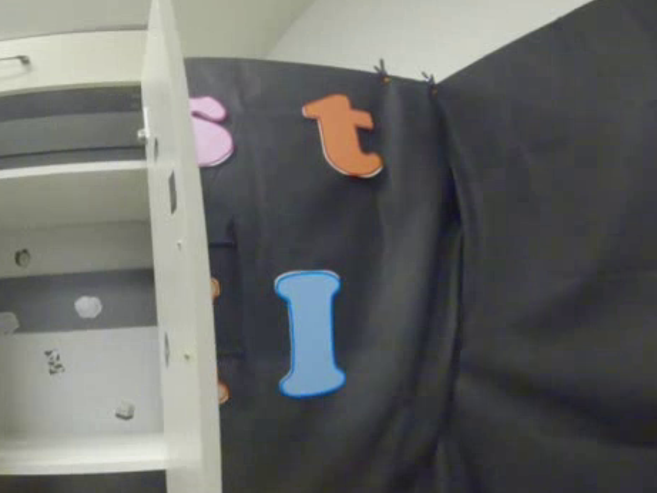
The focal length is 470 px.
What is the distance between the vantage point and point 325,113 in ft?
3.88

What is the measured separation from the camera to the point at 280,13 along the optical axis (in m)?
2.33

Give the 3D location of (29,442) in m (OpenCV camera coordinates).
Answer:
(-0.466, 0.351, 0.553)

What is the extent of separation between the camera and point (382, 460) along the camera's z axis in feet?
3.42

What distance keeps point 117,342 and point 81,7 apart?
215.0 cm

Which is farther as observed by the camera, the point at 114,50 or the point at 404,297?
the point at 404,297

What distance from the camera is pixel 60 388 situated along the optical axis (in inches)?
27.71

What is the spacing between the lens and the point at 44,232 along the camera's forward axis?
2.527ft

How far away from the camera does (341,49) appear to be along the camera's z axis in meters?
1.91

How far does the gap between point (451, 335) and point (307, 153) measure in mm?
609

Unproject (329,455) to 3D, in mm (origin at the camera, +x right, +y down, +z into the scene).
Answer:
(32, 542, 988)

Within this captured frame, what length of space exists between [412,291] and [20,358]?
2.903ft

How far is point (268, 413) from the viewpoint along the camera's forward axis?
0.96m

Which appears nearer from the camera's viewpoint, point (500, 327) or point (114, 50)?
point (114, 50)

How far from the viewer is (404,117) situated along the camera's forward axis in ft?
4.08

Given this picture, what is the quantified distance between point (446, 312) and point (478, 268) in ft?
0.50

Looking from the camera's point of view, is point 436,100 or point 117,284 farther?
point 436,100
